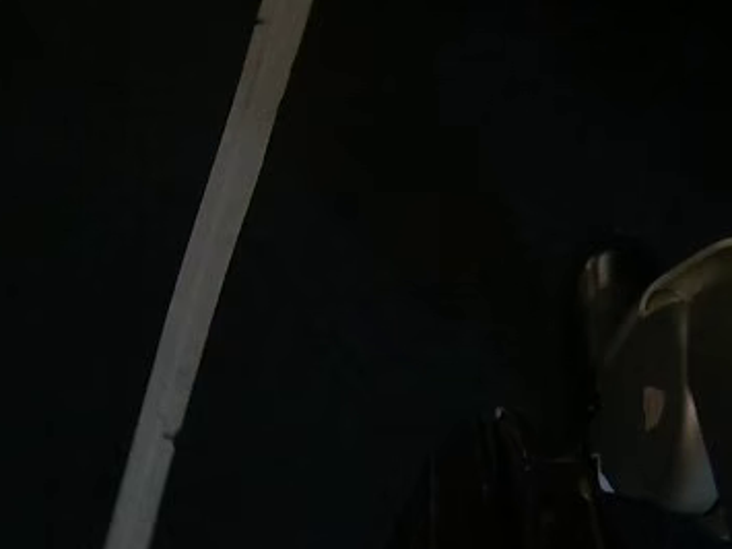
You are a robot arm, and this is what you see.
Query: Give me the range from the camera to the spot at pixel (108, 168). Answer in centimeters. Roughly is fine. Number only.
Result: 64
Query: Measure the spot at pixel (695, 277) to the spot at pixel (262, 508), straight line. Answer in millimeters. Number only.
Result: 472
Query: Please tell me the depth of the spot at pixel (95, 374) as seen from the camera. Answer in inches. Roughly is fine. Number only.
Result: 26
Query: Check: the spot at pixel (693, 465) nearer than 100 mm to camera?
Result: no
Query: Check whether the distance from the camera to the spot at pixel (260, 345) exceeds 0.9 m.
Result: no
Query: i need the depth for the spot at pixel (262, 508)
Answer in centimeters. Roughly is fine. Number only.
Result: 66
